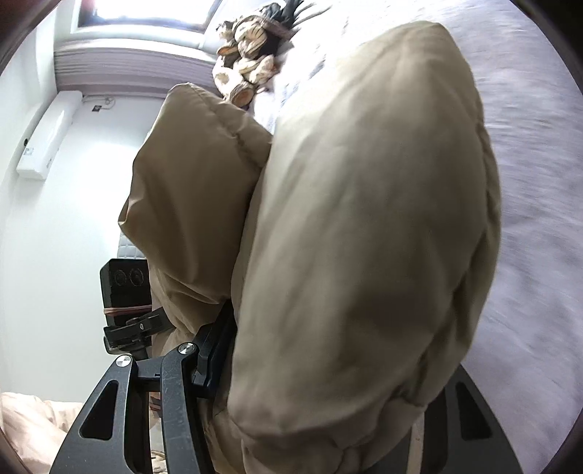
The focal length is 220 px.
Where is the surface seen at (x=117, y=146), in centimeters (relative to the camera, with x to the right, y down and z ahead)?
(-142.0, -85.7, 135.3)

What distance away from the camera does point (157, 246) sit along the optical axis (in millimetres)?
84

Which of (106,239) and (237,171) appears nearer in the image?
(237,171)

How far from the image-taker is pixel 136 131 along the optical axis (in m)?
1.464

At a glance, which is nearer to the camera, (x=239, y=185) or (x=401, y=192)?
(x=401, y=192)

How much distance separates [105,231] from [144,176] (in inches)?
68.52

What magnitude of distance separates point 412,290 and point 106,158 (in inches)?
82.31

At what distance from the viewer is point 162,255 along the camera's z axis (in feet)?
0.281

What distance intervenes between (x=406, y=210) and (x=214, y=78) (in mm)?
1047

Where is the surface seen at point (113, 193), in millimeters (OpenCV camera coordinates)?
(-1330, -425, 1326)

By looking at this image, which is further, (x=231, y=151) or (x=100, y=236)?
(x=100, y=236)

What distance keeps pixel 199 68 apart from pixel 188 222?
2.007m

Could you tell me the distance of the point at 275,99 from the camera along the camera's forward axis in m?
0.496

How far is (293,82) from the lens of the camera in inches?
16.60

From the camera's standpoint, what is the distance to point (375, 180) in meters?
0.048

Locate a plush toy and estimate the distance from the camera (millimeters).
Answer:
(247, 62), 602 millimeters

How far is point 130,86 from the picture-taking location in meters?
1.277

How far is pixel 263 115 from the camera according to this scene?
21.84 inches
